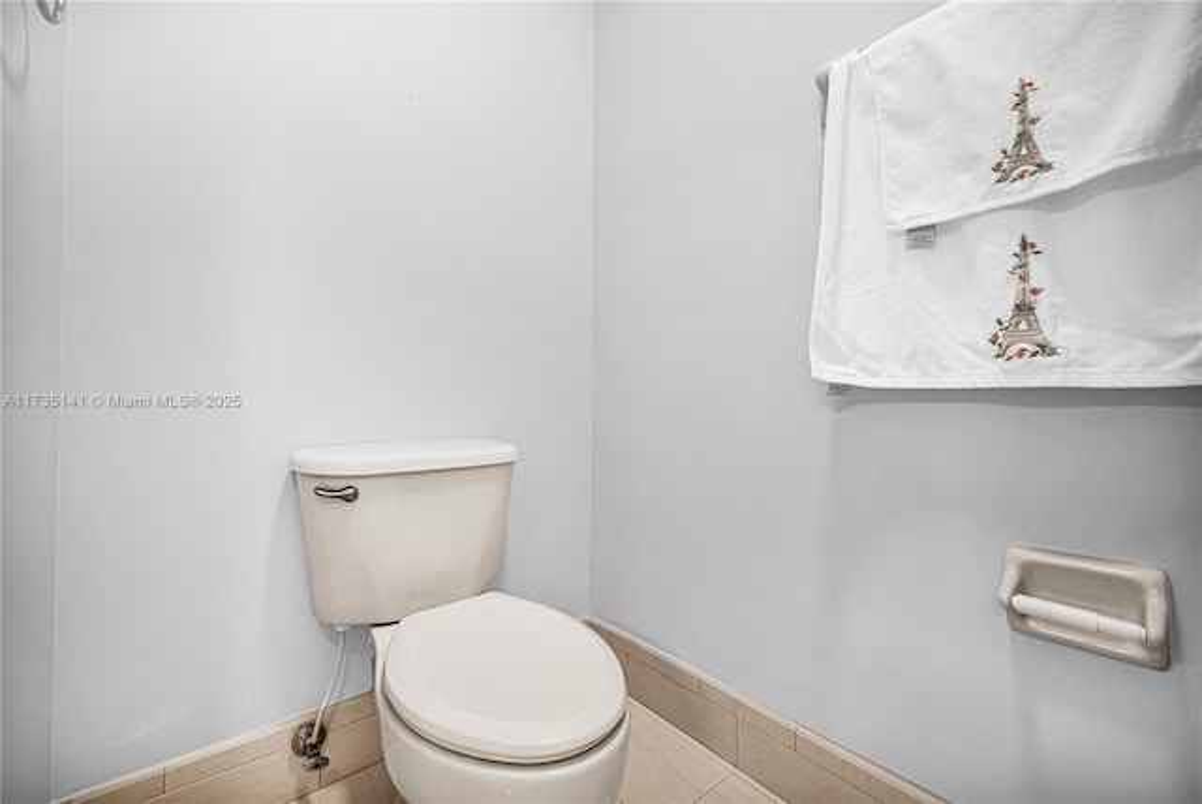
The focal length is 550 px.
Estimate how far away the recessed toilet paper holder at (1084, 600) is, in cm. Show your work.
Edge pixels: (997, 592), (1171, 621)
True span ≈ 23.3 cm
Apparent span = √((1171 − 997)² + (621 − 592)²) = 176 px
Distance = focal length × true span / apparent span = 550 × 23.3 / 176 = 72.8 cm
